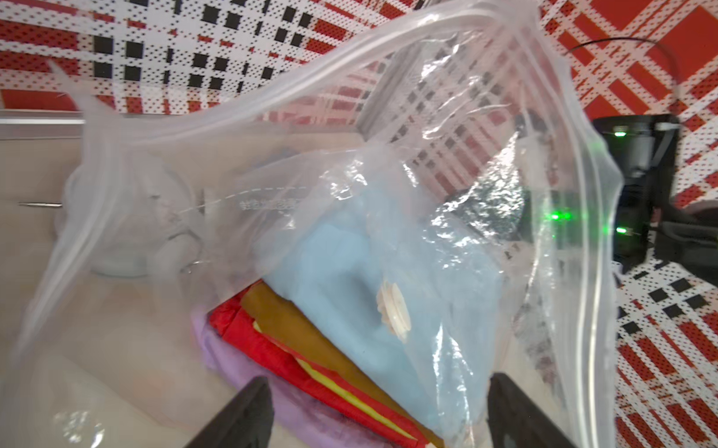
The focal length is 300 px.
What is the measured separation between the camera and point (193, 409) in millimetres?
277

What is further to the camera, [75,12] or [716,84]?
[716,84]

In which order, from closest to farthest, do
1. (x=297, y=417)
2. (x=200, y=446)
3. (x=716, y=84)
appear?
1. (x=200, y=446)
2. (x=297, y=417)
3. (x=716, y=84)

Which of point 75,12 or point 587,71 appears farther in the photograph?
point 587,71

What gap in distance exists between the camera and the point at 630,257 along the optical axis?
0.266m

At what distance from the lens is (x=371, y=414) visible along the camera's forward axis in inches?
12.12

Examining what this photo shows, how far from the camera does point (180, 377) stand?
285 mm

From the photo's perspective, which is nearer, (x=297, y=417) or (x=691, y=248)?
(x=691, y=248)

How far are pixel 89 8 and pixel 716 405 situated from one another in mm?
1031

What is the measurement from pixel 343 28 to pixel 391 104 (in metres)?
0.224

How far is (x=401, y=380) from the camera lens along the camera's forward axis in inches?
10.61

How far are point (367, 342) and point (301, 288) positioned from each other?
7.5cm

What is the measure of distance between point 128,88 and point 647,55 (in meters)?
0.761

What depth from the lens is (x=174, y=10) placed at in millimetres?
386

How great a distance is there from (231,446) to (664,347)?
71.8 centimetres

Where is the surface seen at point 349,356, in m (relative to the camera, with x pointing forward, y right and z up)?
(0.268, -0.007, -0.111)

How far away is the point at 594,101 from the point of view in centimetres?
48.0

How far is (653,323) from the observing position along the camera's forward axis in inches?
19.34

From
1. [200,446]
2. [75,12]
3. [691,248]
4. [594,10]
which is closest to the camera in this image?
[200,446]

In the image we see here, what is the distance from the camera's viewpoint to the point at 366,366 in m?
0.268

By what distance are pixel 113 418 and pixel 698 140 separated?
0.765 m

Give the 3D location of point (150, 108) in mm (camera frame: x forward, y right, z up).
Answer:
(462, -307, 161)

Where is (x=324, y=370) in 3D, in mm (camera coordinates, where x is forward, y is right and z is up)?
(279, -30, -126)
